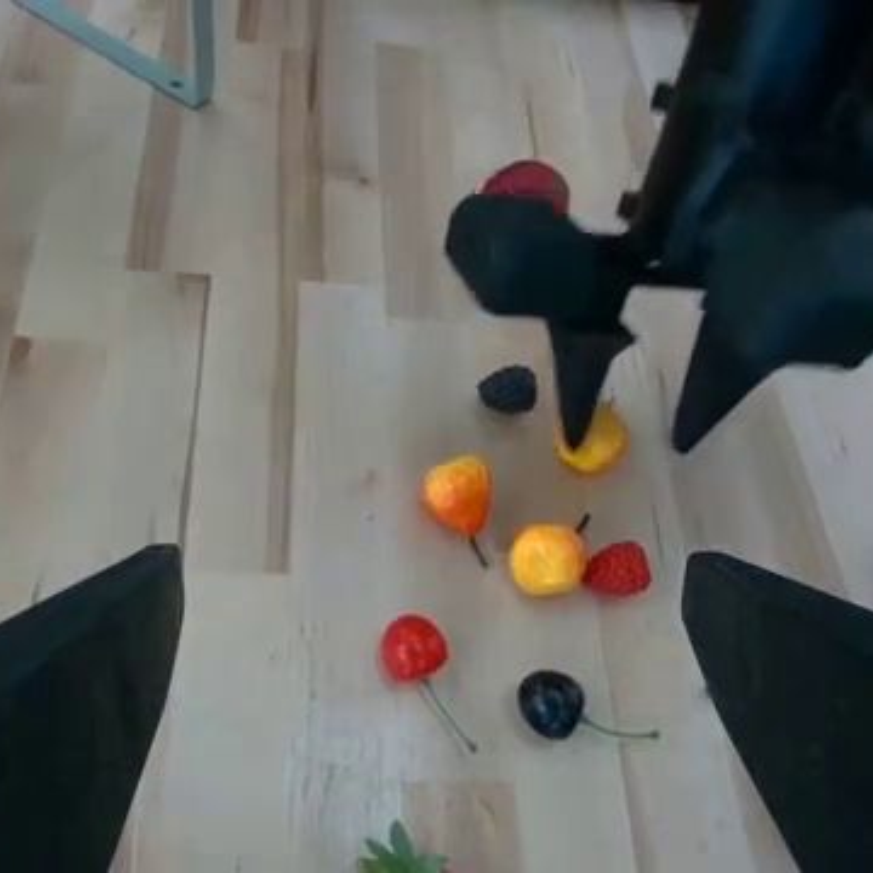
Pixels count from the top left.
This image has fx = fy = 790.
If you cropped rows off the bottom of the photo one at a time, which of the red strawberry at (619, 566) or the dark berry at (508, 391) would disappear first?
Answer: the red strawberry
If the image gets a direction arrow showing which way the gripper must move to reach the dark berry, does it point right or left?
Answer: right
Which word, left or right, makes 'the dark berry is not to the ___ of the gripper' true from the camera's view?
Answer: left
If you cut the photo in half but wanted to keep the red strawberry at (619, 566), which half would you throw away, left or right?
Answer: left
